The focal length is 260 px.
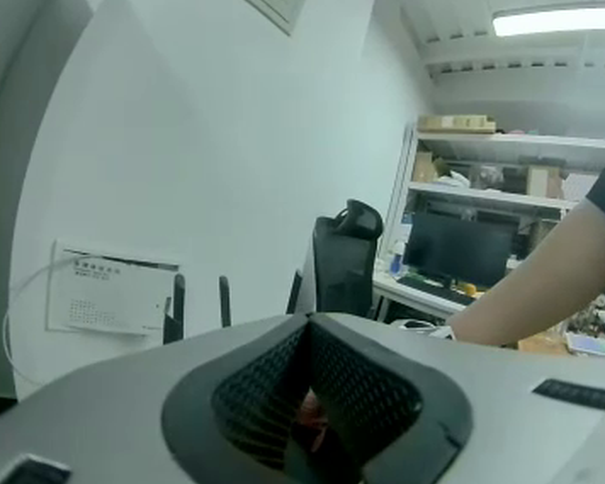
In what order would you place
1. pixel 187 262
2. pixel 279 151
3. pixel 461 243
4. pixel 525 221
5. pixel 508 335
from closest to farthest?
pixel 508 335, pixel 187 262, pixel 279 151, pixel 461 243, pixel 525 221

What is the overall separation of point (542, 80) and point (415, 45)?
1331 mm

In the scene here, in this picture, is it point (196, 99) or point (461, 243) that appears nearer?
point (196, 99)

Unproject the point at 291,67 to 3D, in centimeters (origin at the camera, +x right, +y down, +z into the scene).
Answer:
(-4.2, -57.7, 72.3)

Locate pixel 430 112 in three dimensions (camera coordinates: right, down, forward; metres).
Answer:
(1.356, -1.306, 2.265)

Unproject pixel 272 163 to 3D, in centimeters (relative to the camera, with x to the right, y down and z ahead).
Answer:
(-9.8, -24.9, 79.7)

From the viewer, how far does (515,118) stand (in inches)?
77.24

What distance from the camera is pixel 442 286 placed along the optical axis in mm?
1490

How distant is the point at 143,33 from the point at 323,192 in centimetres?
80.8

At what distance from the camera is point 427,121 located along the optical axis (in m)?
1.723

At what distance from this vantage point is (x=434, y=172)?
1.788 meters

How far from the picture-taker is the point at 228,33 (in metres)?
0.545

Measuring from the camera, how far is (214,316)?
2.657 ft

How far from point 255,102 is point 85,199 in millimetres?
521

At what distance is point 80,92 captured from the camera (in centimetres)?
38.4

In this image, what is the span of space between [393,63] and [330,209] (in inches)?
53.55

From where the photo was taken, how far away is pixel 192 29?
0.482 meters

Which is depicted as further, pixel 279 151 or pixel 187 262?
pixel 279 151

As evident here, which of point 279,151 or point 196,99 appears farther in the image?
point 279,151

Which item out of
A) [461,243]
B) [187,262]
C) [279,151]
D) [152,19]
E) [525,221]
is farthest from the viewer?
[525,221]

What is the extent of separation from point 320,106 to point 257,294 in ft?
2.396

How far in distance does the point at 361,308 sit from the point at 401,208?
0.964 meters

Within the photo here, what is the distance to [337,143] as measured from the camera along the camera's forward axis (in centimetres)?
99.3
